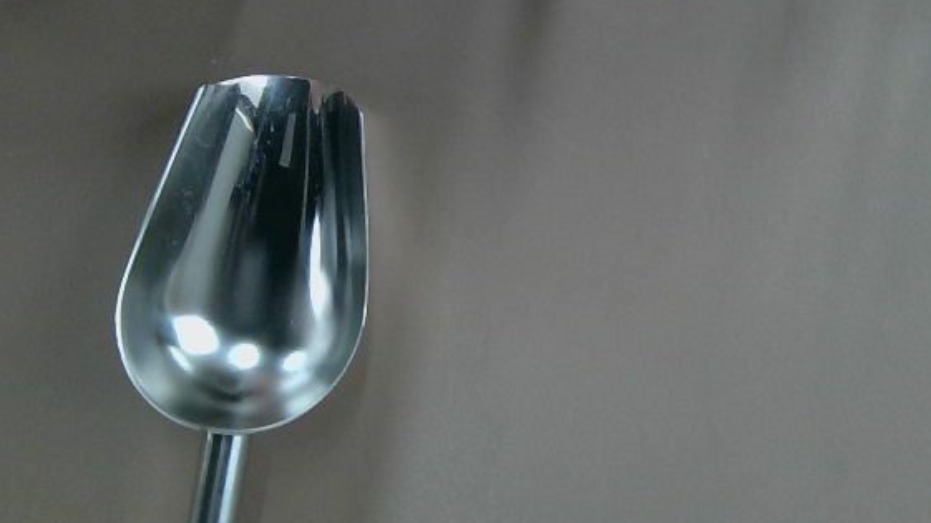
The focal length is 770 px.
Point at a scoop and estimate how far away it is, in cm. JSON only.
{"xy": [249, 299], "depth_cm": 31.3}
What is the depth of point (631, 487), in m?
0.343
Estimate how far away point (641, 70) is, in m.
0.338
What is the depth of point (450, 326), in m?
0.340
